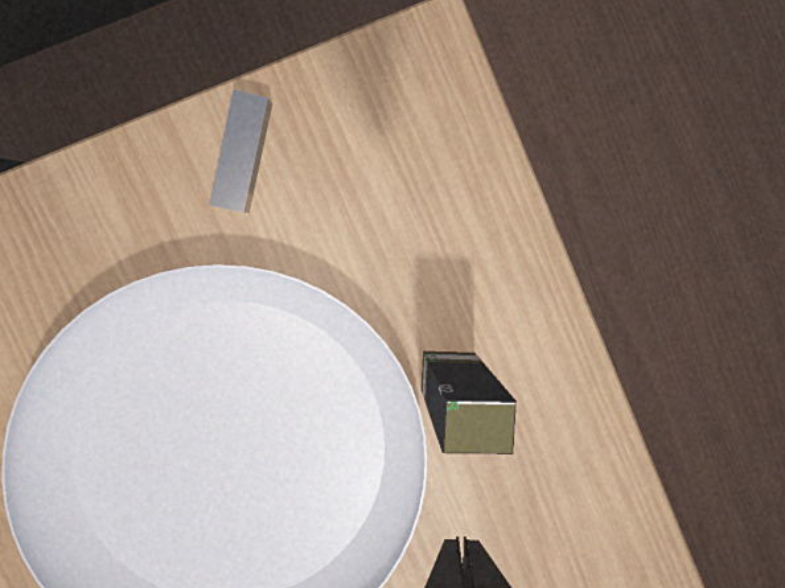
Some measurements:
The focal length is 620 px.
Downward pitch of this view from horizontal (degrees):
83 degrees
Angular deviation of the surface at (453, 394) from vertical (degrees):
1 degree
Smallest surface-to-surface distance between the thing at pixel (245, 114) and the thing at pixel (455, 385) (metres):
0.131m
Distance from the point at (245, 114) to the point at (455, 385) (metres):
0.186m
